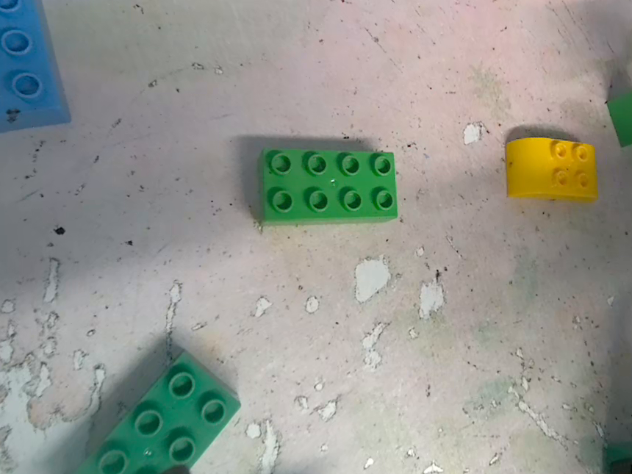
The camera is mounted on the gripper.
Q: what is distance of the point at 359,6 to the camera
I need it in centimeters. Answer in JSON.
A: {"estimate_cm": 26.8}
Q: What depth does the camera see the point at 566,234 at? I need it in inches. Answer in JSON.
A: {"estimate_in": 11.2}
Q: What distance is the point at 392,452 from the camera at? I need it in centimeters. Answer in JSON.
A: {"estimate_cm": 25.5}
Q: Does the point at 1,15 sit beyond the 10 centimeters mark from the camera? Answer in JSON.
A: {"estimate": true}
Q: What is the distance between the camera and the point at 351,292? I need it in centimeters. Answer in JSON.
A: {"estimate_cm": 25.7}
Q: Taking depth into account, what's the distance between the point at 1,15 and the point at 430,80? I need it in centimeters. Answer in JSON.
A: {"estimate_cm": 18.9}
